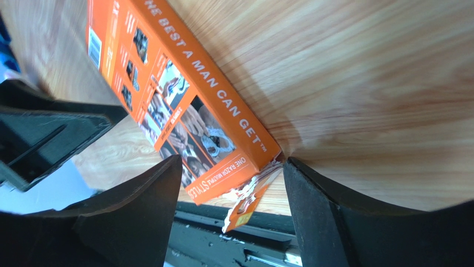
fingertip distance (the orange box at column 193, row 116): 37 millimeters.
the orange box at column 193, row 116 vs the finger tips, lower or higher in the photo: Higher.
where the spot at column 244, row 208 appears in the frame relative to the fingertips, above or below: Below.
